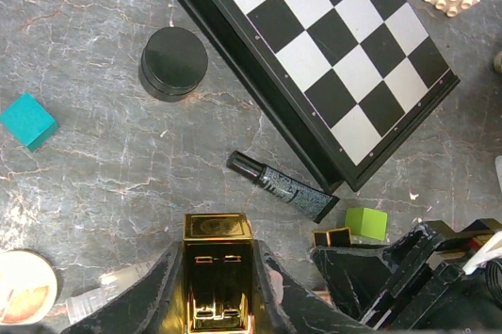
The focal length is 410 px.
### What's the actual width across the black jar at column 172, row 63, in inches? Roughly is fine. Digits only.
2

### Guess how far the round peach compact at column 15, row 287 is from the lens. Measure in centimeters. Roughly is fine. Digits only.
26

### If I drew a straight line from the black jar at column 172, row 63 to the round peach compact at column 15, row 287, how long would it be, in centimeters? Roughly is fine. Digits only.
18

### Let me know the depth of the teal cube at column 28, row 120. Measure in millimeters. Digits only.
255

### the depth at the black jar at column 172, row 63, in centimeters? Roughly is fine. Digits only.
28

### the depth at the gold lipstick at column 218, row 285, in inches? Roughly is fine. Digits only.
5

